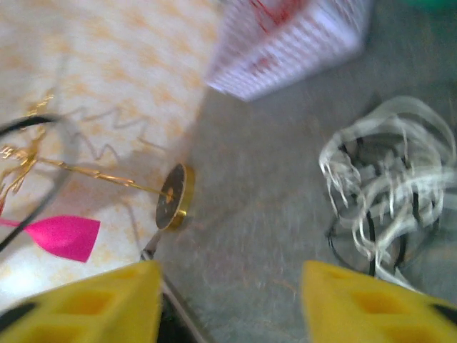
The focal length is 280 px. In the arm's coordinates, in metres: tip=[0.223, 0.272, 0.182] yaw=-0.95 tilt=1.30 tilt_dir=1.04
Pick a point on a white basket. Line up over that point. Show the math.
White basket: at (262, 55)
Where the gripper would land: right of the image
Offset right in the image ≈ -0.063 m
Offset up in the image ≈ 0.292 m
Image right, in the arm's axes = (cos(yaw), sin(yaw)) = (cos(-0.95), sin(-0.95)) = (0.582, -0.813)
Image up, in the arm's axes = (-sin(yaw), cos(yaw)) = (0.813, 0.582)
Move = offset right · image right + offset up · image up = -0.063 · (0.582, -0.813) + 0.292 · (0.813, 0.582) = (0.201, 0.221) m
Goal = tip + move = (0.223, 0.272) + (0.201, 0.221) = (0.424, 0.493) m
Distance to move = √(0.201² + 0.221²) = 0.299 m
Lined up before the move (within 0.02 m)? 0.299 ≥ 0.02, so no
